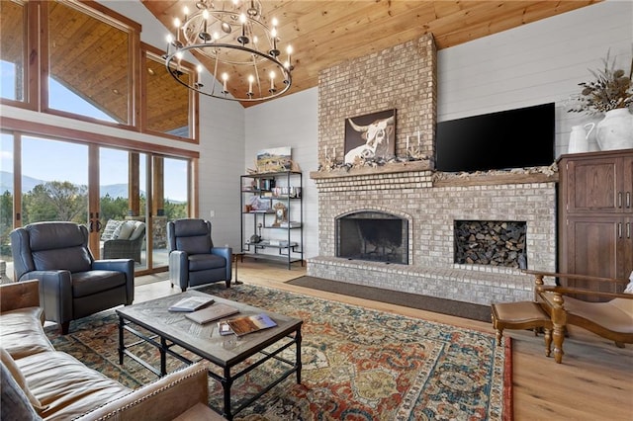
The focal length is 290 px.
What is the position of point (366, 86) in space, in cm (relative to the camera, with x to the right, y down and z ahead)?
(84, -208, 482)

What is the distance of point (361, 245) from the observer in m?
5.09

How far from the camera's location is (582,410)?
5.59 ft

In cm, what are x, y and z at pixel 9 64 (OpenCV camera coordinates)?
(-404, -192, 379)

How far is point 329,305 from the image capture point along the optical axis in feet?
11.4

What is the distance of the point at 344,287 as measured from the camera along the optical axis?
4309 millimetres

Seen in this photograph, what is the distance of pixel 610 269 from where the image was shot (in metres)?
2.93

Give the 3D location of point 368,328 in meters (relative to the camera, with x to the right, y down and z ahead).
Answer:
(0.51, 1.16, 2.82)

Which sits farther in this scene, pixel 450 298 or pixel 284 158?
pixel 284 158

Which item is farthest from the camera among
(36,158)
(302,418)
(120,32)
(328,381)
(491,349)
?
(120,32)

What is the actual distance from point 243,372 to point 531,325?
2198 millimetres

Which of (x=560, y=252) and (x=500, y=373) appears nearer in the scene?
(x=500, y=373)

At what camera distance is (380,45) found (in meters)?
4.57

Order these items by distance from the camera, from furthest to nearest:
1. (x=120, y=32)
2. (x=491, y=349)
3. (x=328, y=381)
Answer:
(x=120, y=32)
(x=491, y=349)
(x=328, y=381)

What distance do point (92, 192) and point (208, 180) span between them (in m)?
2.08

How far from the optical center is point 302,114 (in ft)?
19.6

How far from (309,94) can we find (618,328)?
550cm

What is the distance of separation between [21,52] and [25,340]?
428 cm

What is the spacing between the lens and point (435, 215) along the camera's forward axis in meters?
4.20

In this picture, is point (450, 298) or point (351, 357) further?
point (450, 298)

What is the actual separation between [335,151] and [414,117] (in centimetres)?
145

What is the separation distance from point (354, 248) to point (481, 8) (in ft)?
12.6

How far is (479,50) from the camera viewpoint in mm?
4125
